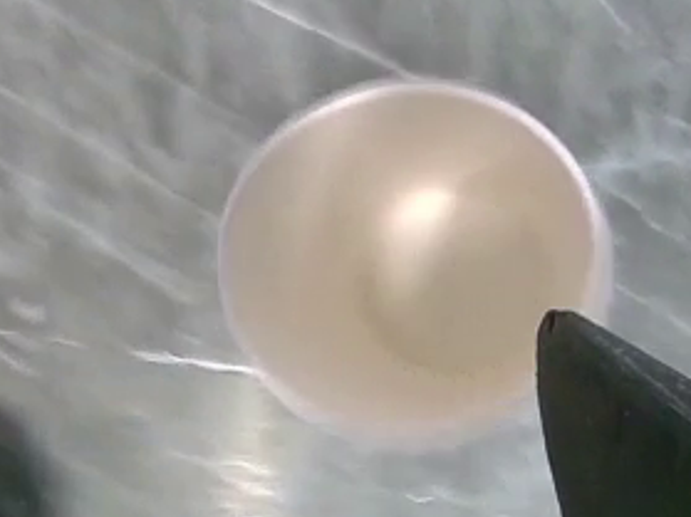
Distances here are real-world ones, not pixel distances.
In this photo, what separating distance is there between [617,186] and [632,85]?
0.036m

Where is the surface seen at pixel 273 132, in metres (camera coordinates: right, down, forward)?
(-0.026, -0.045, 0.346)

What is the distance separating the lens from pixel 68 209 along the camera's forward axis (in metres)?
0.351

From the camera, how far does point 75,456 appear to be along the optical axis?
13.71 inches

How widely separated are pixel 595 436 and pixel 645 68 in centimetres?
24.3

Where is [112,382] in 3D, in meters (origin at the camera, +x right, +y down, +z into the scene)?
(-0.084, 0.044, 0.348)

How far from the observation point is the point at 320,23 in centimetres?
34.6

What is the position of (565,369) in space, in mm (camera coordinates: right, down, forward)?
(31, 15, 138)

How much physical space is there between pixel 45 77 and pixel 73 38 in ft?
0.059

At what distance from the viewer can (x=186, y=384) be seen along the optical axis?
1.135 ft

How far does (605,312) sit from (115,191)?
0.178m

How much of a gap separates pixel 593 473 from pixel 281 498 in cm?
23.2

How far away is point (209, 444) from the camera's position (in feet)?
1.132

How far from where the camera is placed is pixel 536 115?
0.340m

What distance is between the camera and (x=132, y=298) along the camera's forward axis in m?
0.348

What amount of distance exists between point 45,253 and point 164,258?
45 millimetres

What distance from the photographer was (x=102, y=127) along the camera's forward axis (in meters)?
0.350

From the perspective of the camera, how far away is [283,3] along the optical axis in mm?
347
